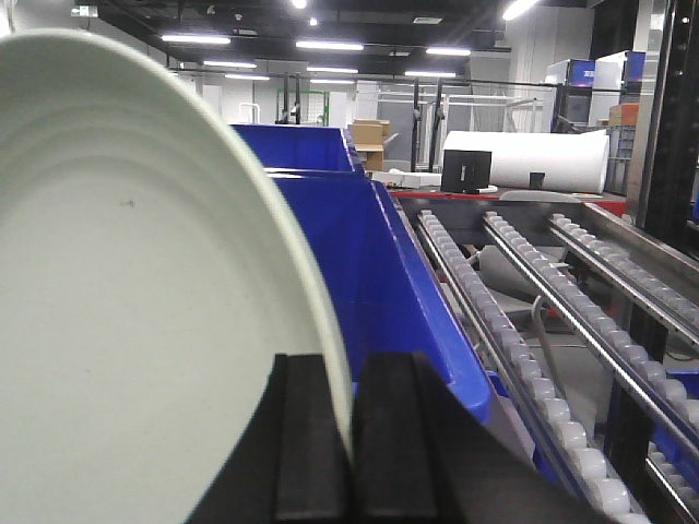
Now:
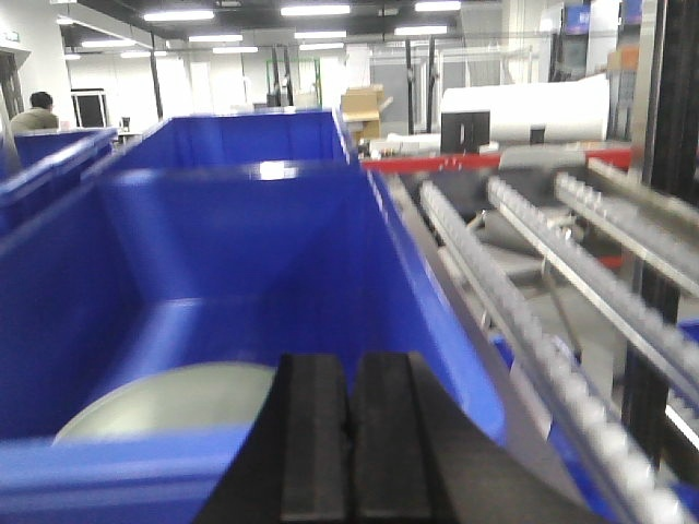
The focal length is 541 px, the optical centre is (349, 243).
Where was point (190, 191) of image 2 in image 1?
hidden
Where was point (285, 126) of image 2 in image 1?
[294, 137]
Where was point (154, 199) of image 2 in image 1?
hidden
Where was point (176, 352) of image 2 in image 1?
hidden
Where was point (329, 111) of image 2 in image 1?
[337, 128]
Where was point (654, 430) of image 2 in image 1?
[634, 478]
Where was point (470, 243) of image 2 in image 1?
[463, 269]
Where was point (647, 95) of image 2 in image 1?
[644, 144]
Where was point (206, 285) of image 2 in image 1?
hidden
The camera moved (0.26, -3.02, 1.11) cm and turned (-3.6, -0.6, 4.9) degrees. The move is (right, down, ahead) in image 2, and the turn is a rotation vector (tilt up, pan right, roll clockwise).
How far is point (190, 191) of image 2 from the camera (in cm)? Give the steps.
Match in image 1: hidden, so can't triangulate
Depth ≈ 65.2 cm
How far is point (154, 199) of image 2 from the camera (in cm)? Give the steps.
Match in image 1: hidden, so can't triangulate
Depth ≈ 65.0 cm
